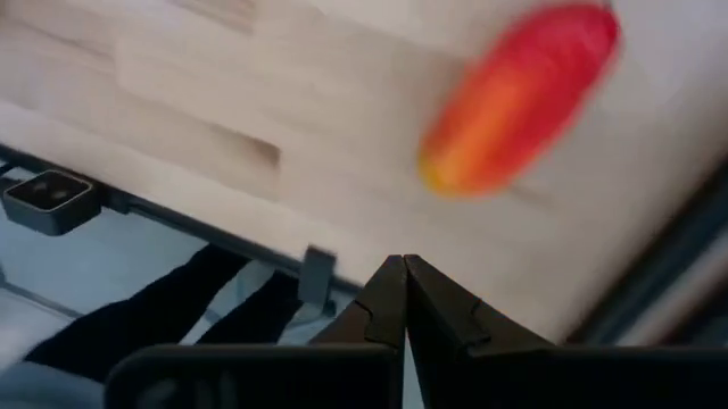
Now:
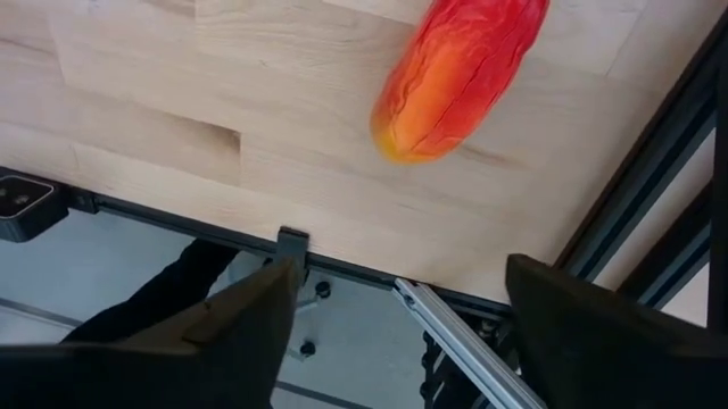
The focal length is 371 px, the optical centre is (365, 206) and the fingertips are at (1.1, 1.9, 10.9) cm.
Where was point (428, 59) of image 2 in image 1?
[491, 94]
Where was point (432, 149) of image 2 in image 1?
[478, 183]
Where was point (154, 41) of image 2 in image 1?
[209, 54]
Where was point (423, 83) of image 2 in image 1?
[482, 116]
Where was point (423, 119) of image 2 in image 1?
[476, 152]
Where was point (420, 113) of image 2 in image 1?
[474, 146]
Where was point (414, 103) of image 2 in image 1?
[470, 136]
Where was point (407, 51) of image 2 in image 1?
[465, 86]
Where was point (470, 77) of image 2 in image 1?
[529, 115]
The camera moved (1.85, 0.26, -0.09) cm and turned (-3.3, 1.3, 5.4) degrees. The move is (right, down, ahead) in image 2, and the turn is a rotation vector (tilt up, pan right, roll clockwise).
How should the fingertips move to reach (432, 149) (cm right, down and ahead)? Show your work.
In image 1: (478, 183)
Lens distortion: small
With the camera's turn undone = (478, 183) rotated by (3.3, -1.3, -5.4) degrees = (466, 152)
Shift in x = 466 − 432 = 34 px
Pixels from centre = 466 − 365 = 101 px
Depth = (focal length × move right − pixels from centre × move ahead) / shift = (371 × 1.85 − 101 × (-0.09)) / 34 = (686.35 − (-9.09)) / 34 = 695.44 / 34 = 20.5 cm
Right of the camera = (x − centre x) × depth / focal length = (432 − 365) × 20.5 / 371 = 3.7 cm
Down from the camera = (y − centre y) × depth / focal length = (149 − 206) × 20.5 / 371 = -3.1 cm
Offset = (right, down, depth) − fingertips = (3.7, -3.1, 20.5) − (1.1, 1.9, 10.9) = (2.6, -5.0, 9.6) cm
Is that point where the fingertips would close? no
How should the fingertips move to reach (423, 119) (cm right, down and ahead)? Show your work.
In image 1: (476, 152)
Lens distortion: small
With the camera's turn undone = (476, 152) rotated by (3.3, -1.3, -5.4) degrees = (461, 121)
Shift in x = 461 − 423 = 38 px
Pixels from centre = 461 − 365 = 96 px
Depth = (focal length × move right − pixels from centre × move ahead) / shift = (371 × 1.85 − 96 × (-0.09)) / 38 = (686.35 − (-8.64)) / 38 = 694.99 / 38 = 18.3 cm
Right of the camera = (x − centre x) × depth / focal length = (423 − 365) × 18.3 / 371 = 2.9 cm
Down from the camera = (y − centre y) × depth / focal length = (119 − 206) × 18.3 / 371 = -4.3 cm
Offset = (right, down, depth) − fingertips = (2.9, -4.3, 18.3) − (1.1, 1.9, 10.9) = (1.8, -6.2, 7.4) cm
Is that point where the fingertips would close? no
